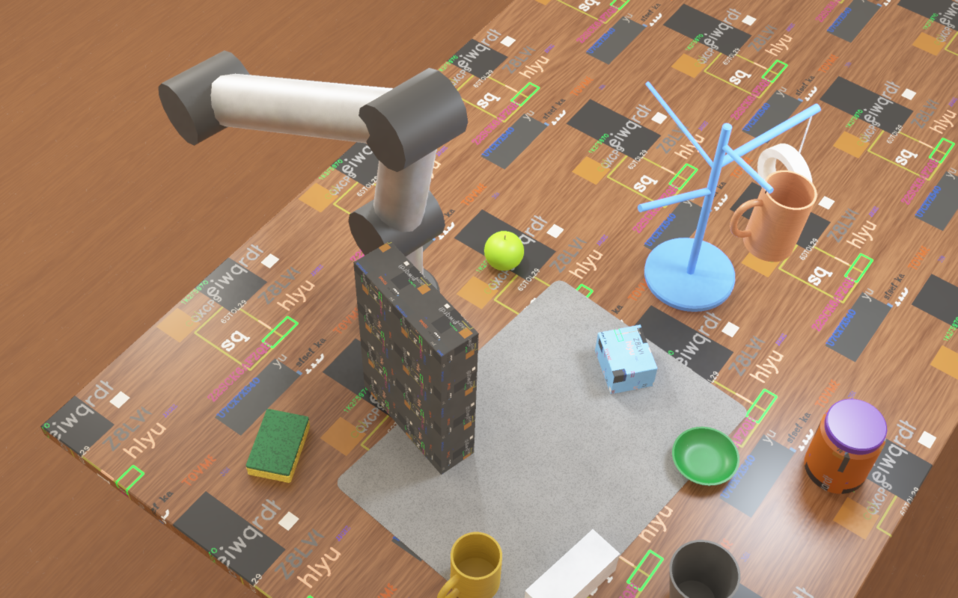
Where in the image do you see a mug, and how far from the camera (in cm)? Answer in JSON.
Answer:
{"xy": [474, 567], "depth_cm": 170.0}

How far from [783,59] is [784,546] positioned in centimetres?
99.7

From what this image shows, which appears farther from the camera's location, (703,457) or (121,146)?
(121,146)

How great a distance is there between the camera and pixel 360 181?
212.5 cm

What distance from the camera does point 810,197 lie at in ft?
5.731

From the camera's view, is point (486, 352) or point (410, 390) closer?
point (410, 390)

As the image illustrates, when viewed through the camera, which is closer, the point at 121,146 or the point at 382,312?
the point at 382,312

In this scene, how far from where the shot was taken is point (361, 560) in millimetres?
1709

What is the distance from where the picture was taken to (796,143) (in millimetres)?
2201

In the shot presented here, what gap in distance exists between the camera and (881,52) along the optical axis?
7.706ft

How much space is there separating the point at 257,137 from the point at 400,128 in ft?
5.241

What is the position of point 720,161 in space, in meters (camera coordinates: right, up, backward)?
(0.344, 0.196, -1.794)

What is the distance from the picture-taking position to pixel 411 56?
3247 mm

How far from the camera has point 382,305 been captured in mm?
1631

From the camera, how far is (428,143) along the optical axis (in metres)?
1.569

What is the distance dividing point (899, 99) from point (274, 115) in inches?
47.49

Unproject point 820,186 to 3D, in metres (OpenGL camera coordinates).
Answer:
(0.581, 0.192, -2.142)

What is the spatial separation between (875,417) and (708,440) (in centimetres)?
23.8
